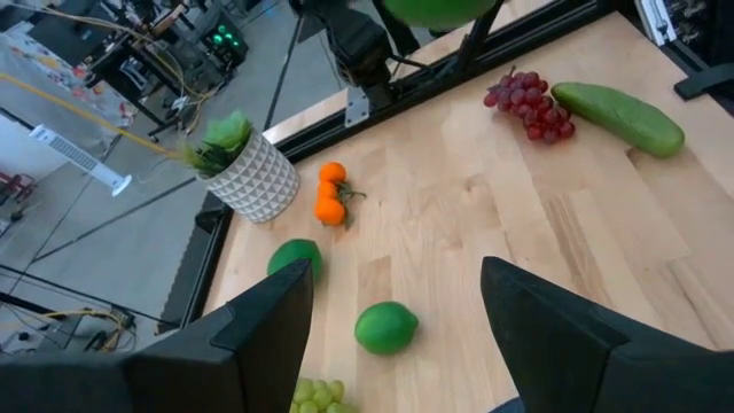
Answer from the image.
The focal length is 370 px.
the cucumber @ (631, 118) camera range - 374 mm
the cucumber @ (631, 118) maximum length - 156 mm
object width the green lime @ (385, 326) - 59 mm
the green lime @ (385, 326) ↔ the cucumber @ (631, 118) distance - 327 mm
